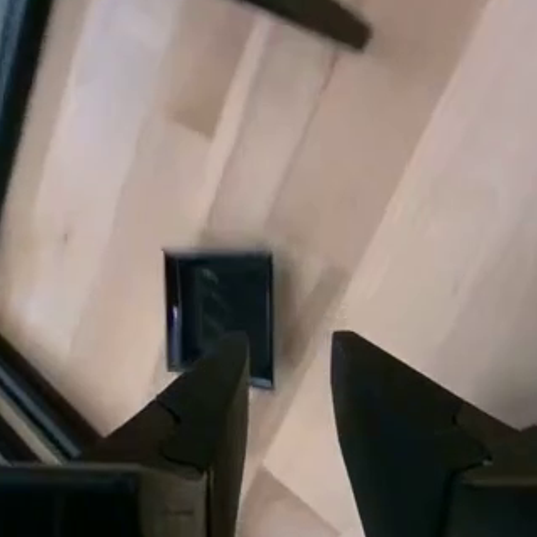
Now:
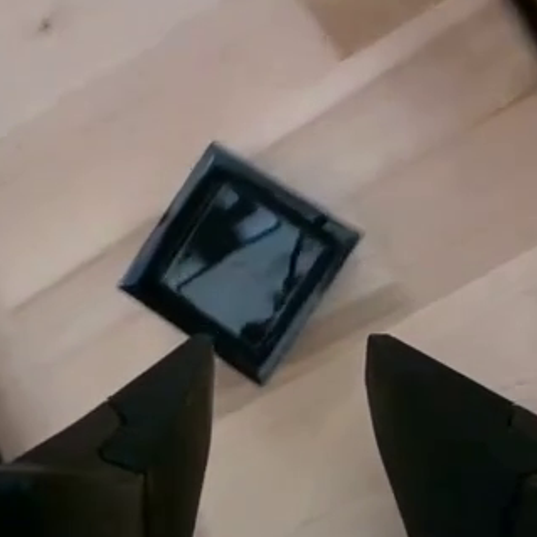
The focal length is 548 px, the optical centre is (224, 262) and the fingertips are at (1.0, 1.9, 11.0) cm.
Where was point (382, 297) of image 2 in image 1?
[326, 278]
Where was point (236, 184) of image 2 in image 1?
[202, 263]
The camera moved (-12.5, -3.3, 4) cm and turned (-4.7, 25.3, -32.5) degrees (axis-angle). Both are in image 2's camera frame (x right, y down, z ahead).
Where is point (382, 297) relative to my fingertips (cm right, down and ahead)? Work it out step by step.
Match in image 1: (326, 278)
Lens distortion: small
Without the rotation = (326, 278) rotated by (4.7, -25.3, 32.5) degrees = (80, 219)
Shift in x = 80 − 382 = -302 px
Pixels from centre = 80 − 224 = -144 px
Depth = (focal length × move right − pixels from centre × move ahead) ÷ shift = (548 × (-12.5) − (-144) × 4) ÷ (-302) = (-6850 − (-576)) ÷ (-302) = -6274 ÷ (-302) = 20.8 cm
Right of the camera = (x − centre x) × depth ÷ focal length = (382 − 224) × 20.8 ÷ 548 = 6.0 cm
Down from the camera = (y − centre y) × depth ÷ focal length = (297 − 262) × 20.8 ÷ 548 = 1.3 cm
Offset = (right, down, depth) − fingertips = (6.0, 1.3, 20.8) − (1.0, 1.9, 11.0) = (5.0, -0.6, 9.8) cm
Between the fingers? no
